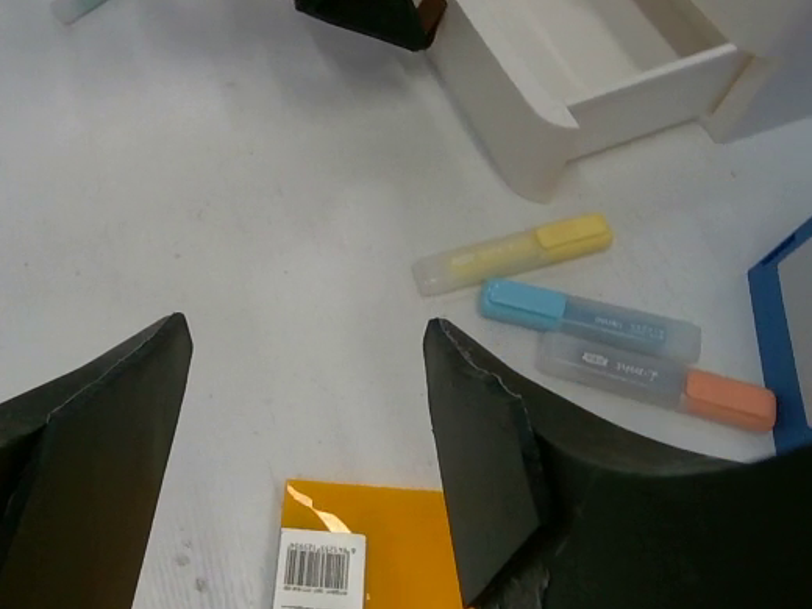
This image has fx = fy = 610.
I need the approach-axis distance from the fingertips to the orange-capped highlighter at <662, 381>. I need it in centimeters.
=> About 7.2 centimeters, forward only.
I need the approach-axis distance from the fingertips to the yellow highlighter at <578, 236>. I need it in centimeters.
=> About 15.7 centimeters, forward only.
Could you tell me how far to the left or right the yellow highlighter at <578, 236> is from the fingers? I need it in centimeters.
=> My estimate is 14.9 centimeters to the right.
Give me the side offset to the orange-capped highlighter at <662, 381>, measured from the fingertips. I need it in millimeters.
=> 179 millimeters to the right to line up with the orange-capped highlighter at <662, 381>.
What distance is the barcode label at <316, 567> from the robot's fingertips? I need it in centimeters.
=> I estimate 19.2 centimeters.
